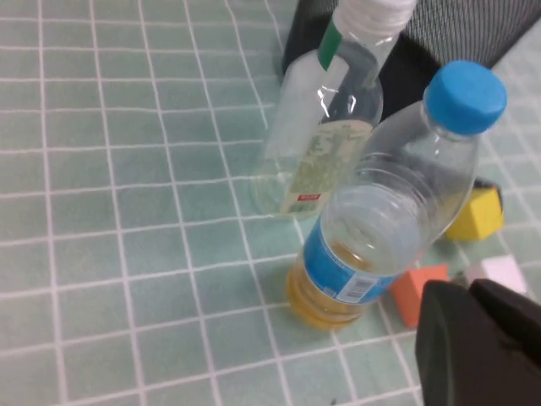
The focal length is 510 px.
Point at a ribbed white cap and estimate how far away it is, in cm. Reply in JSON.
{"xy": [374, 15], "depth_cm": 26.0}
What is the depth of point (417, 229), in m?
0.265
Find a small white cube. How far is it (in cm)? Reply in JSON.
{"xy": [503, 272], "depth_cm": 41.9}
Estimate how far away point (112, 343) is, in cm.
34.7
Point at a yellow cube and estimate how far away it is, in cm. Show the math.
Pixel: (478, 216)
Edges: (467, 241), (498, 186)
Span in pixels = √((498 - 467)² + (241 - 186)²) = 63 px
Real span ≈ 5.4 cm
Depth = focal length × real span / span in pixels = 510 × 5.4 / 63 = 43.7 cm
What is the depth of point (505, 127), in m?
0.556
